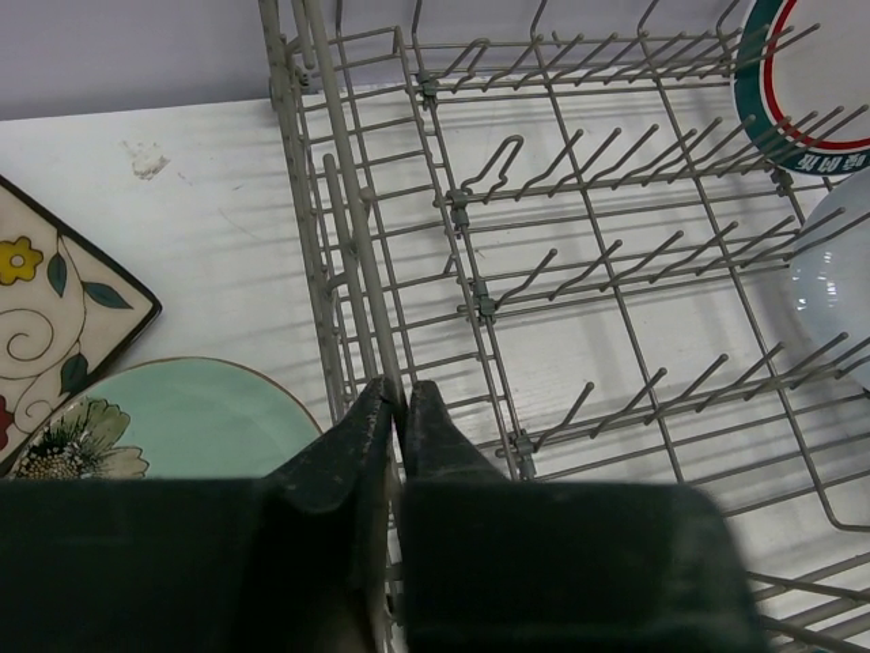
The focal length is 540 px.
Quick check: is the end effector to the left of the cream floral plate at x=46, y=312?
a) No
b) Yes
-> a
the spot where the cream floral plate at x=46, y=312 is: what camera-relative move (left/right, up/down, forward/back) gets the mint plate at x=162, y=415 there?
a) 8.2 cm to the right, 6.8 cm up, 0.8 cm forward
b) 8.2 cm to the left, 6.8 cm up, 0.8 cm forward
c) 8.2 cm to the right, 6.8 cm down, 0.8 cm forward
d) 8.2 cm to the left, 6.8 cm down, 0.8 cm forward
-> b
